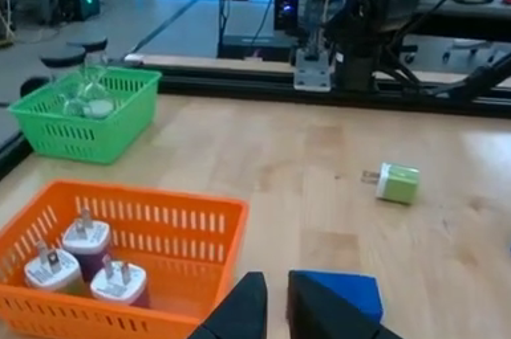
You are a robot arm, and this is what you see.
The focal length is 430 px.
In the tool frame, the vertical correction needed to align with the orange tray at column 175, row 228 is 6 centimetres down.
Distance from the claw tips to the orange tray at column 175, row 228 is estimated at 21 centimetres.
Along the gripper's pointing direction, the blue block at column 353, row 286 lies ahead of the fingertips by 16 centimetres.
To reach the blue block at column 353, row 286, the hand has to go right.
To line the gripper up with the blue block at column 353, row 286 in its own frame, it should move 7 centimetres right and 9 centimetres down.
